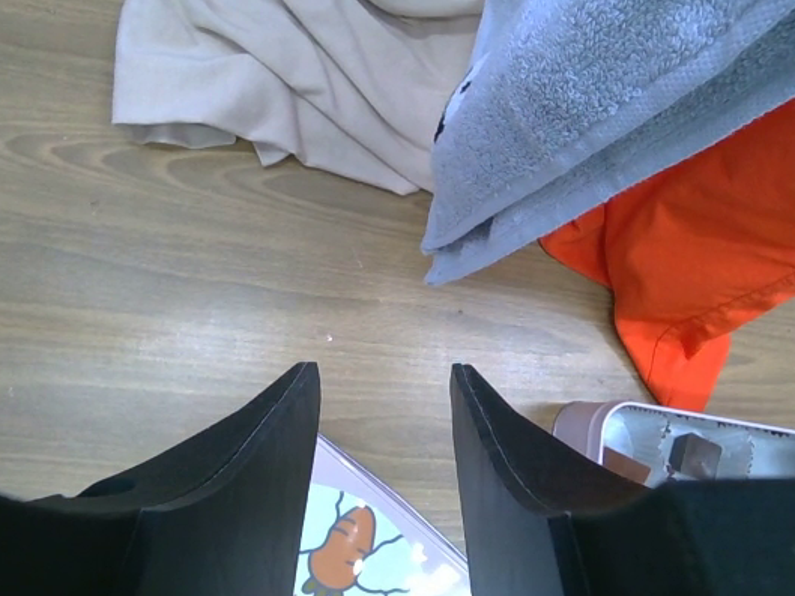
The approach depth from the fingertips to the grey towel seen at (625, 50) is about 4.1 cm.
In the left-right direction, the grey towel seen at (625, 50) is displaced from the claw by 5.3 cm right.
